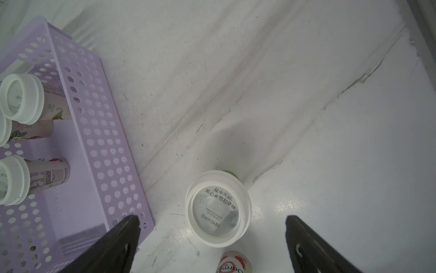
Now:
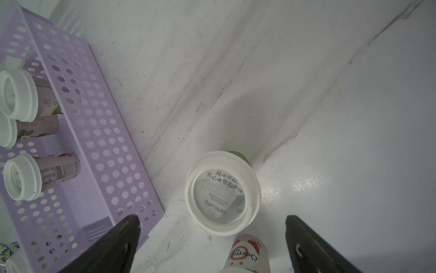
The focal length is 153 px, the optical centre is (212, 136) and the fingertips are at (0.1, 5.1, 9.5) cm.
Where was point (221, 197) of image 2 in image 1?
[217, 212]
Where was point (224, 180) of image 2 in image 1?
[220, 196]
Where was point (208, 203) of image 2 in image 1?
[205, 217]
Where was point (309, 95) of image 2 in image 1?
[292, 130]
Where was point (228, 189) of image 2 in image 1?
[223, 205]
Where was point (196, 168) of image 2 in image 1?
[197, 184]
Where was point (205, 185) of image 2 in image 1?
[203, 200]
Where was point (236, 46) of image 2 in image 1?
[236, 82]
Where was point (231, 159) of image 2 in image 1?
[228, 178]
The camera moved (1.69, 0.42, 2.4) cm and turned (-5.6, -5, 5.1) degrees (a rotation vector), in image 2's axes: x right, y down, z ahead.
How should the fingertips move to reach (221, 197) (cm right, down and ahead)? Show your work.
Same point in image 1: (217, 212)
Lens distortion: small
Without the rotation = (217, 212) rotated by (5.6, 5, -5.1) degrees = (236, 193)
Parallax in x = 236 − 221 = 15 px
Pixels from centre = 236 − 212 = 24 px
Depth = (focal length × move right − pixels from centre × move ahead) ÷ parallax = (153 × 1.69 − 24 × 2.4) ÷ 15 = (258.57 − 57.6) ÷ 15 = 200.97 ÷ 15 = 13.4 cm
Right of the camera ≈ 0.8 cm
Down from the camera ≈ 5.0 cm
From the fingertips = (right, down, depth) − fingertips = (0.8, 5.0, 13.4) − (0.1, 5.1, 9.5) = (0.7, -0.1, 3.9) cm
If I closed now, would that point be between the fingertips? no
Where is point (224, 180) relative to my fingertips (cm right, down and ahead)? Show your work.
Same point in image 1: (220, 196)
Lens distortion: small
Without the rotation = (220, 196) rotated by (5.6, 5, -5.1) degrees = (238, 178)
Parallax in x = 238 − 224 = 14 px
Pixels from centre = 238 − 212 = 26 px
Depth = (focal length × move right − pixels from centre × move ahead) ÷ parallax = (153 × 1.69 − 26 × 2.4) ÷ 14 = (258.57 − 62.4) ÷ 14 = 196.17 ÷ 14 = 14.0 cm
Right of the camera ≈ 1.2 cm
Down from the camera ≈ 3.8 cm
From the fingertips = (right, down, depth) − fingertips = (1.2, 3.8, 14.0) − (0.1, 5.1, 9.5) = (1.1, -1.3, 4.5) cm
If I closed now, would that point be between the fingertips? no
